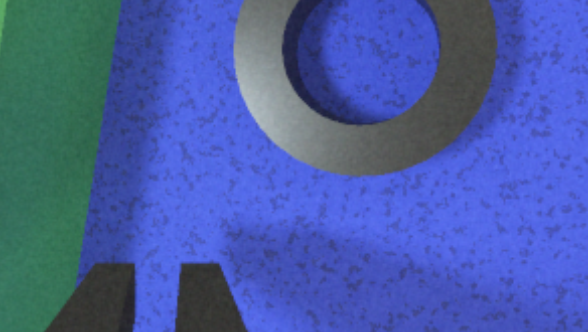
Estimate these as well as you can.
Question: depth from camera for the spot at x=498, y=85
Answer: 16.6 centimetres

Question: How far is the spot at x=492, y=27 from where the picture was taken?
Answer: 14.7 centimetres

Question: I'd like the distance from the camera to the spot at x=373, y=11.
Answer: 16.9 centimetres

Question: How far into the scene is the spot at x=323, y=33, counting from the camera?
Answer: 17.1 centimetres

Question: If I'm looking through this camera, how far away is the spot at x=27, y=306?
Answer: 16.3 centimetres

